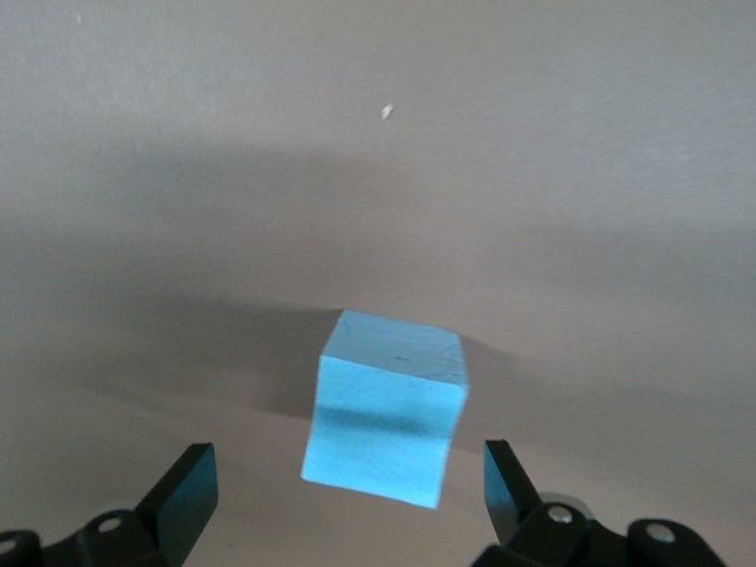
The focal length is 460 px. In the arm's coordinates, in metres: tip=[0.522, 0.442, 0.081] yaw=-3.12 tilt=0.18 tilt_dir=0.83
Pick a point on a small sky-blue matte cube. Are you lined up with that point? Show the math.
Small sky-blue matte cube: pixel (386, 408)
Spot straight below the gripper: (359, 423)
Error right in the image ≈ 0.011 m
Error up in the image ≈ 0.007 m
Image right, in the arm's axes = (cos(yaw), sin(yaw)) = (cos(-3.12), sin(-3.12)) = (-1.000, -0.022)
Image up, in the arm's axes = (-sin(yaw), cos(yaw)) = (0.022, -1.000)
Move = error right × image right + error up × image up = 0.011 × (-1.000, -0.022) + 0.007 × (0.022, -1.000) = (-0.011, -0.007) m
Target = tip + move = (0.522, 0.442) + (-0.011, -0.007) = (0.511, 0.435) m
Length of the move = √((-0.011)² + (-0.007)²) = 0.013 m
Lined up (within 0.02 m)? 0.013 < 0.02, so yes
